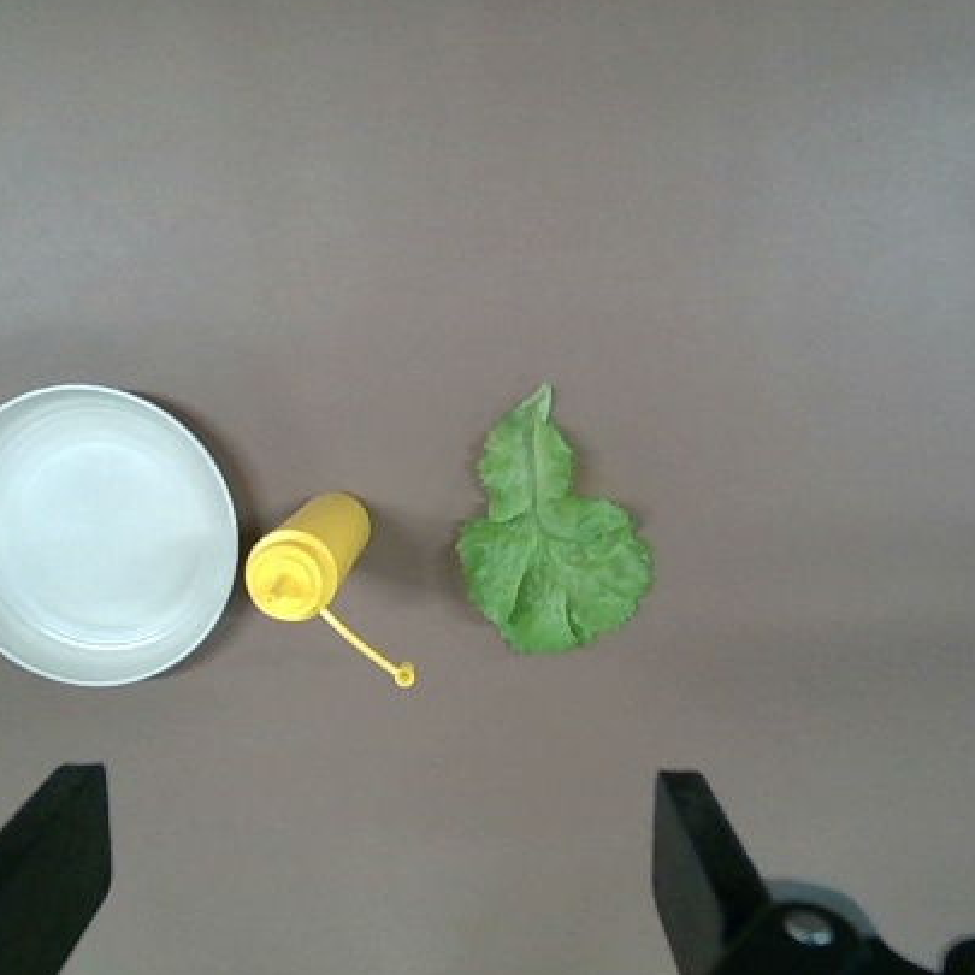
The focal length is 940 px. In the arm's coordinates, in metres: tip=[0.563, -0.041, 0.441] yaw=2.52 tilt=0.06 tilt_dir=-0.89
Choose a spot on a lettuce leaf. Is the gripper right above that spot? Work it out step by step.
Lettuce leaf: pixel (554, 545)
Spot straight below the gripper: (470, 477)
Error right in the picture: about 0.054 m
Error up in the picture: about -0.041 m
Picture right, in the arm's axes = (cos(yaw), sin(yaw)) = (cos(2.52), sin(2.52)) = (-0.813, 0.582)
Picture up, in the arm's axes = (-sin(yaw), cos(yaw)) = (-0.582, -0.813)
Move = error right * picture right + error up * picture up = 0.054 * (-0.813, 0.582) + (-0.041) * (-0.582, -0.813) = (-0.020, 0.065) m
New position = tip + move = (0.563, -0.041) + (-0.020, 0.065) = (0.543, 0.024) m
Length of the move = sqrt((-0.020)^2 + 0.065^2) = 0.068 m
Lined up (within 0.02 m)? 0.068 >= 0.02, so no
